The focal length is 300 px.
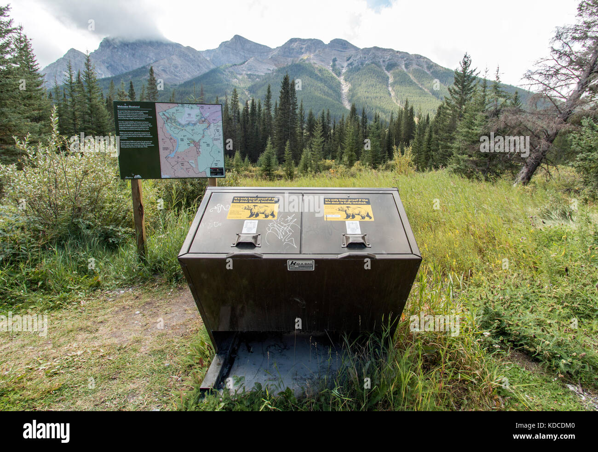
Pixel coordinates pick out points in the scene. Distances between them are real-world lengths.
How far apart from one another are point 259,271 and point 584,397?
9.57ft

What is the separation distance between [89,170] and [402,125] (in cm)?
6926

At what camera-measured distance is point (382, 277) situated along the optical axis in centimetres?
236

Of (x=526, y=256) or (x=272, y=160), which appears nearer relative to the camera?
(x=526, y=256)

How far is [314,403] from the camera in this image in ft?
7.70

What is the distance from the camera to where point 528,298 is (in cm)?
349

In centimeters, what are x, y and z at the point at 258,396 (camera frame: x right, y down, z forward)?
(-32, 135, 239)

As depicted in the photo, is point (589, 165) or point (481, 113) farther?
point (481, 113)

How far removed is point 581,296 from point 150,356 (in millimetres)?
4780

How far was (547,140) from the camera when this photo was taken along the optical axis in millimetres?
11711

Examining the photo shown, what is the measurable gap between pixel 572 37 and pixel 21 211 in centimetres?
1742

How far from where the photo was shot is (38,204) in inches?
202

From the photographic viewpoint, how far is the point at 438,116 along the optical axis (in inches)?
2073

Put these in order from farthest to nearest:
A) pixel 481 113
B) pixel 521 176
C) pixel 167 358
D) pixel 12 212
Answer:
pixel 481 113
pixel 521 176
pixel 12 212
pixel 167 358

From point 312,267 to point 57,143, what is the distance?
5.91 meters

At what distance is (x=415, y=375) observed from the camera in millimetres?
2447

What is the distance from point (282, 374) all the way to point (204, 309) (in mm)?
889

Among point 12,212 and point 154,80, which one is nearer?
point 12,212

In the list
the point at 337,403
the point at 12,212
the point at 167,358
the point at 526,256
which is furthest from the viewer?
the point at 12,212

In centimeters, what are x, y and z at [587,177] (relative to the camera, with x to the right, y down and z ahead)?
(929, -155, 979)

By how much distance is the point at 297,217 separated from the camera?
2588 millimetres

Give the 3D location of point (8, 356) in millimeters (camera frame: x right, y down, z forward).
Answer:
(-3120, 1399, 3258)

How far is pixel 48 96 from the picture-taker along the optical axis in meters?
44.4
